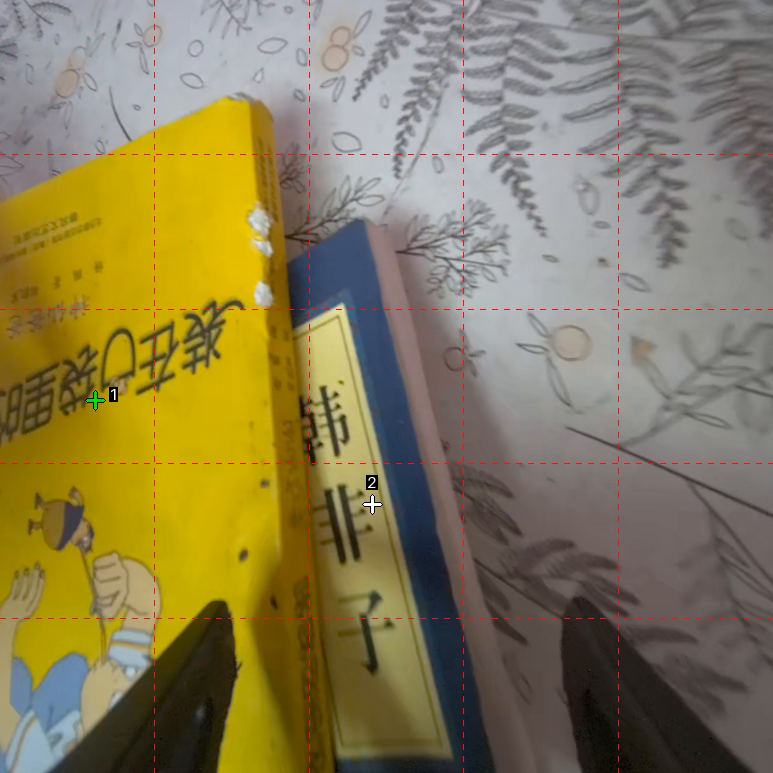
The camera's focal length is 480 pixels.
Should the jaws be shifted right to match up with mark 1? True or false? false
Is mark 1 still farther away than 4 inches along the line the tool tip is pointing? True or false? false
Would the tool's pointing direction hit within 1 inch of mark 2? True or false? true
